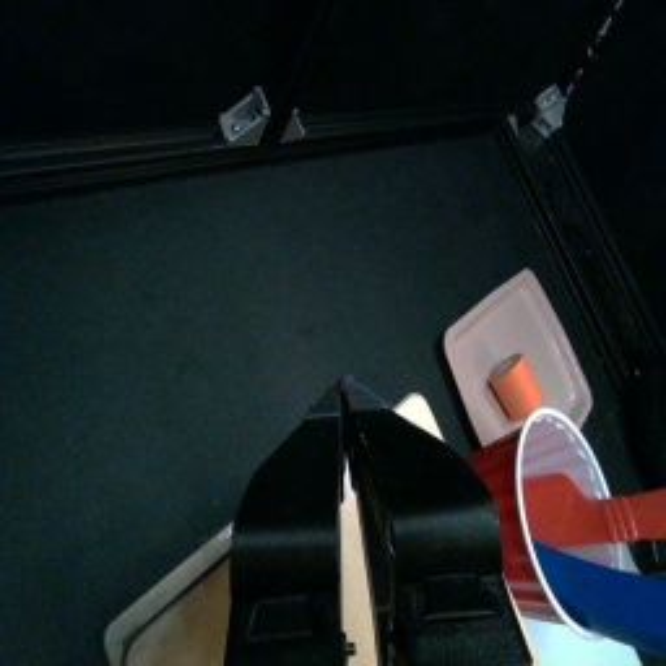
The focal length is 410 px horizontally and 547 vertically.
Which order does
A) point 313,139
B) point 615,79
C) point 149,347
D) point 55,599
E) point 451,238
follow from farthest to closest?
point 615,79
point 451,238
point 313,139
point 149,347
point 55,599

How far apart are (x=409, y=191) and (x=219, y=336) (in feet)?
0.776

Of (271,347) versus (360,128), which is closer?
(271,347)

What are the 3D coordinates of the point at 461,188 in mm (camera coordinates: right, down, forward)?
(145, -126, 463)

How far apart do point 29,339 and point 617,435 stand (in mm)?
583

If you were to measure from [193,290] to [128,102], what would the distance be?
92 millimetres

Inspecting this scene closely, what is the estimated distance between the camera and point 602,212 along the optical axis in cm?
59.9

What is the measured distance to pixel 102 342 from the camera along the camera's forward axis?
0.758ft

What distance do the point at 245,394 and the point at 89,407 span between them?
8.8 centimetres

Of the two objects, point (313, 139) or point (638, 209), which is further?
point (638, 209)

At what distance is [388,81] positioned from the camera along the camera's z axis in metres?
0.360

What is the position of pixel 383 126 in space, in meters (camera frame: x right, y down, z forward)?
(0.048, -0.152, 0.394)

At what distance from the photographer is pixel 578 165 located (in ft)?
1.995

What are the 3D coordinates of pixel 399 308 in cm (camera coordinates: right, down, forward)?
(5.7, -1.8, 35.8)

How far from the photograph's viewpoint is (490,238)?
18.30 inches

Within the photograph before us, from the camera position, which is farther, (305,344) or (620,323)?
(620,323)

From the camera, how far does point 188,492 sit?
0.758 ft

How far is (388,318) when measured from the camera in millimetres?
348

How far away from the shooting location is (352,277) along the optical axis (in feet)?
1.115

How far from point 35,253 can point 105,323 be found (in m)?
0.047

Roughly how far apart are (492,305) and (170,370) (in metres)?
0.321

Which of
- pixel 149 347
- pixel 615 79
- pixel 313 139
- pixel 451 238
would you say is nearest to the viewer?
pixel 149 347

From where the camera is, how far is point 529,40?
1.435ft
